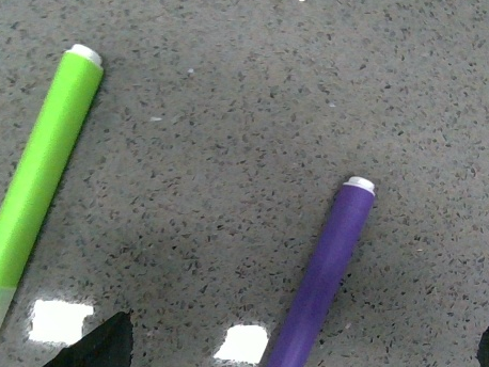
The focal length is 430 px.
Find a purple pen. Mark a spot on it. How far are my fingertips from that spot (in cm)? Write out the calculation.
Where the fingertips would meet: at (302, 327), depth ≈ 10.2 cm
Purple pen: at (305, 317), depth ≈ 17.7 cm
Forward = object depth - fingertip depth = 17.7 - 10.2 = 7.5 cm
Right of the fingertips ≈ 0.8 cm
Down from the fingertips ≈ 1.2 cm
Distance = √(forward² + right² + down²) = √(7.5² + 0.8² + 1.2²) = 7.6 cm
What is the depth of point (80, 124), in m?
0.165
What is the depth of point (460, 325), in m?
0.201
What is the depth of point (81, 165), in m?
0.168
